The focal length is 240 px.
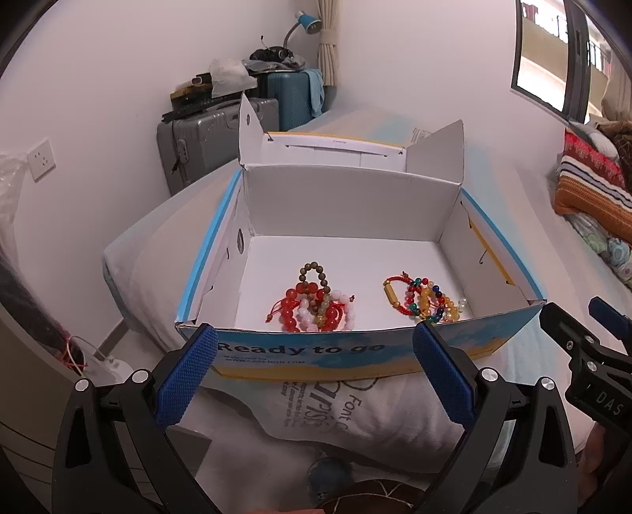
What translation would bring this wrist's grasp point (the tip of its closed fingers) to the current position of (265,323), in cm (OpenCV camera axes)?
(-5.5, 3.9, 13.9)

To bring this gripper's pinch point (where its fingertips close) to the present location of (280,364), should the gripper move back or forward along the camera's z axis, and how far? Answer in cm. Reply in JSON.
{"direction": "forward", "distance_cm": 5.2}

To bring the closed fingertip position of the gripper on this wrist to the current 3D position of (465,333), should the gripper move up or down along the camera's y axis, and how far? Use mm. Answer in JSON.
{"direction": "down", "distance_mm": 27}

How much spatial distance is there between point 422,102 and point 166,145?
121.5 cm

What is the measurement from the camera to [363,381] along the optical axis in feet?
0.768

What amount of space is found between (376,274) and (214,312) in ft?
0.719

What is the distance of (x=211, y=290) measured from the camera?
19.8 cm

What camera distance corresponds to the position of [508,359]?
0.760 ft

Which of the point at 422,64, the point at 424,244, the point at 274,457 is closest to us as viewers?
the point at 424,244

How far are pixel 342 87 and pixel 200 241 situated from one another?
1258 millimetres

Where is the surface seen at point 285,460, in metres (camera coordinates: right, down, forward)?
(-0.084, 0.604, 0.546)

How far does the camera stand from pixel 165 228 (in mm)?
386

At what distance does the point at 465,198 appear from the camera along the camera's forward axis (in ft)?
1.008

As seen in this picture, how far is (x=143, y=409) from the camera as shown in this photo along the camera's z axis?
0.047 metres

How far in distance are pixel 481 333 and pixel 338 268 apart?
0.680 ft

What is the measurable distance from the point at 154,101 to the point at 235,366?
89.9 cm

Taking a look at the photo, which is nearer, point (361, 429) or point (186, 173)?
point (361, 429)

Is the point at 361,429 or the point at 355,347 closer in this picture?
the point at 355,347

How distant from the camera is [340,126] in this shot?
891 mm

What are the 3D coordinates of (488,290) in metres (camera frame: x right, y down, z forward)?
(0.231, 0.040, 0.259)

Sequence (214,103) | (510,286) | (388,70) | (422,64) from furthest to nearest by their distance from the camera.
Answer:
(388,70) → (422,64) → (214,103) → (510,286)

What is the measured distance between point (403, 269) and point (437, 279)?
2.18 inches

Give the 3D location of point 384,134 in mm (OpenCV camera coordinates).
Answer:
(298, -523, 890)

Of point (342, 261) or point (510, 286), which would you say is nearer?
point (510, 286)

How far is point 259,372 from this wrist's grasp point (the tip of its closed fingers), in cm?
10.8

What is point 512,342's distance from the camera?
250 mm

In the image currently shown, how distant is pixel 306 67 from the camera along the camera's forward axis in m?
1.001
